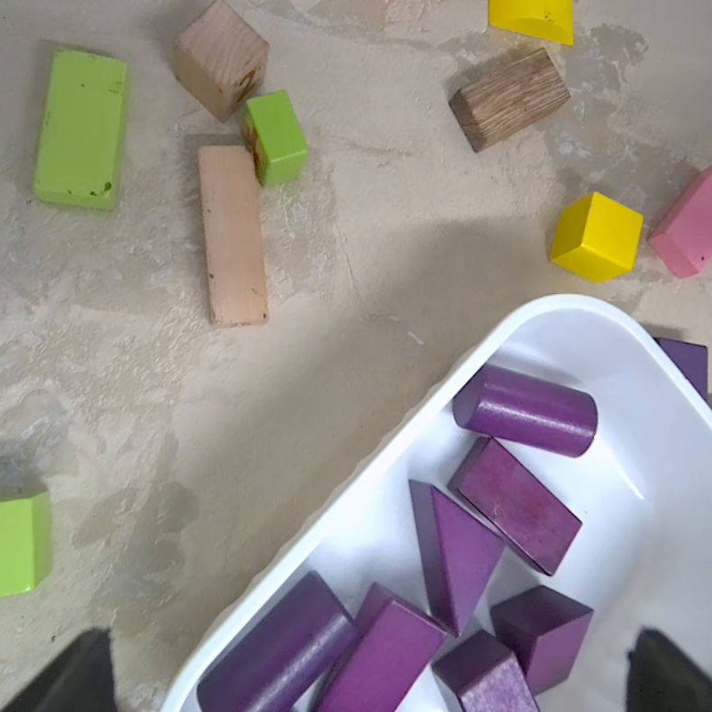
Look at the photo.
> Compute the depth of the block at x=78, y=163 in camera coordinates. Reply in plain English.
The camera is 24.4 cm from the block at x=78, y=163.
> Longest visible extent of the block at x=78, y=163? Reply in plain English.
It measures roughly 6.2 cm.
